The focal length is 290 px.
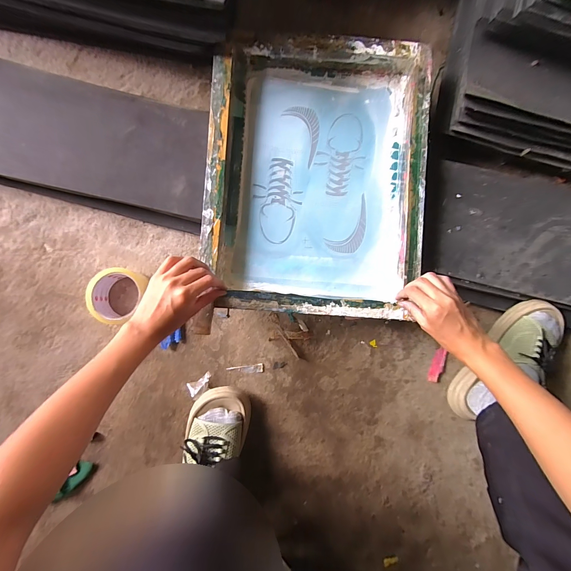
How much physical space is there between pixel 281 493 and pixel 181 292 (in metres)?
0.42

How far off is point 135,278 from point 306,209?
0.32 m

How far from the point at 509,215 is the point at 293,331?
437 mm

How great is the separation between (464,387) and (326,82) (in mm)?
593

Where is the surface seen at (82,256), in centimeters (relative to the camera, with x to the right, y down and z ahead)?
(-37.6, -5.4, 53.0)

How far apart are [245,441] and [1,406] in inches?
17.11

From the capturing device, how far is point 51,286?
523 mm

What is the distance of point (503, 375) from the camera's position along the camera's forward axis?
0.33m

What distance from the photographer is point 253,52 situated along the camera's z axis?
18.69 inches

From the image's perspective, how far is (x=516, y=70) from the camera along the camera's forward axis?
459 mm

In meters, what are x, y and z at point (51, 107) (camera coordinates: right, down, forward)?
(-0.402, -0.306, 0.489)

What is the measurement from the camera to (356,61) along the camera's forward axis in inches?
18.89

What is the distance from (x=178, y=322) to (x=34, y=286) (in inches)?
13.95

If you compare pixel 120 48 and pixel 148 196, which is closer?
pixel 148 196

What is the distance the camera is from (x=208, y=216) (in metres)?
0.45

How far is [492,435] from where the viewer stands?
1.397 feet

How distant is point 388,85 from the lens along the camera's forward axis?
0.51 metres

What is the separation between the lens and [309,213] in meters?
0.50

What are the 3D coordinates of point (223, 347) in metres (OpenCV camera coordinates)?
(-0.115, 0.115, 0.535)

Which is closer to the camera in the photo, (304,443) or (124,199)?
(124,199)

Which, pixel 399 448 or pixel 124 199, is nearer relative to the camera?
pixel 124 199
